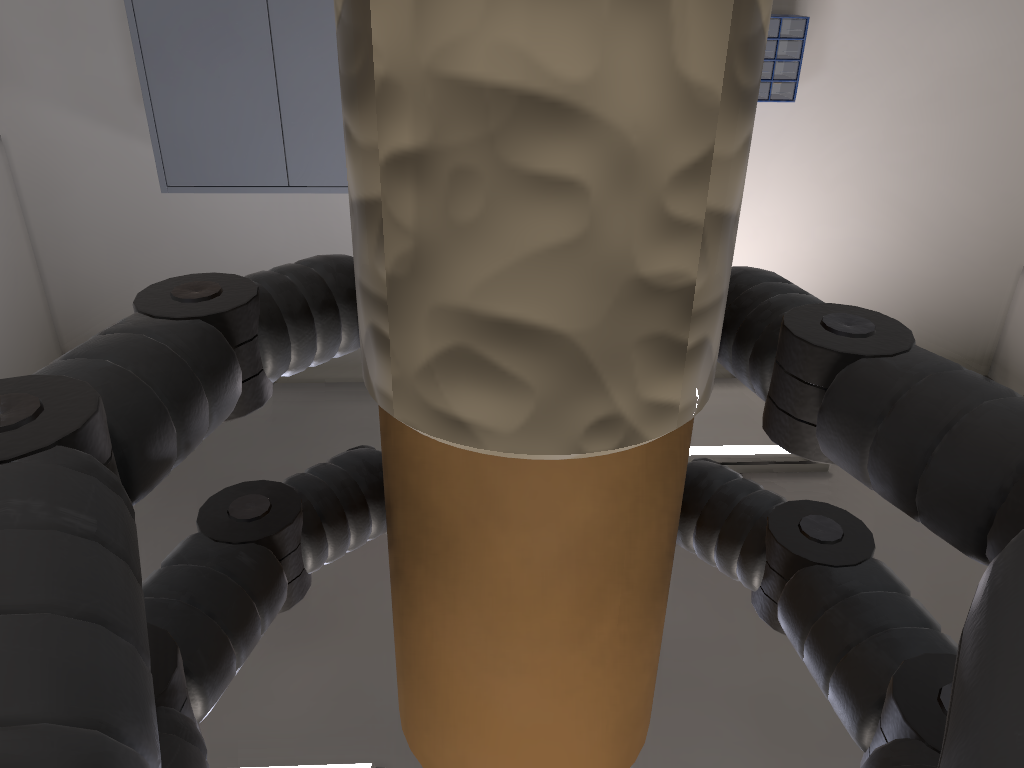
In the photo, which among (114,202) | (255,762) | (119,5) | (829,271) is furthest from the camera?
(829,271)

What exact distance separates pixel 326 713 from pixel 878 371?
2.209 m

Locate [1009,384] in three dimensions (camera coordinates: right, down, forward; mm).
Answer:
(2323, 2, 3686)

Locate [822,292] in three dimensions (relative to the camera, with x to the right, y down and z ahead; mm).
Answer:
(1415, -417, 3597)

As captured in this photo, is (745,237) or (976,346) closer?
(745,237)

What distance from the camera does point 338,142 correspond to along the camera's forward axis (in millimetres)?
2748

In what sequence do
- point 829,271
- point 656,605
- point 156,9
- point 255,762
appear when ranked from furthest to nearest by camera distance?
point 829,271
point 156,9
point 255,762
point 656,605

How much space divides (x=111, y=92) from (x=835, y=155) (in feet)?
9.586

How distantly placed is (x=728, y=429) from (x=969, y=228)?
141.5 centimetres

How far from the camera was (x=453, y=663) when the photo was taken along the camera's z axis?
0.127 meters

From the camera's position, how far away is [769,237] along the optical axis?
3.461 m

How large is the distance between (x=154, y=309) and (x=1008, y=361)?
4.301m

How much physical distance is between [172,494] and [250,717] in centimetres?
112.1

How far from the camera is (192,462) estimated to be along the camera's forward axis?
3.081 metres

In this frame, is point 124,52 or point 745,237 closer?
point 124,52

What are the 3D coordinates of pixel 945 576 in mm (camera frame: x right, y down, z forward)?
(1405, 624, 2558)

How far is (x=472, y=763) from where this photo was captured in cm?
13.6

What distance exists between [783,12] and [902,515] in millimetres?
1948

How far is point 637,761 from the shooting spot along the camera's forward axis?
6.381 ft

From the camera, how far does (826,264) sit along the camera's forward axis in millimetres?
3534

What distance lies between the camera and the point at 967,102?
3232 millimetres

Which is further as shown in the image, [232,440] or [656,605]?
[232,440]

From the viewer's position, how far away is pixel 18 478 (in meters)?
0.067
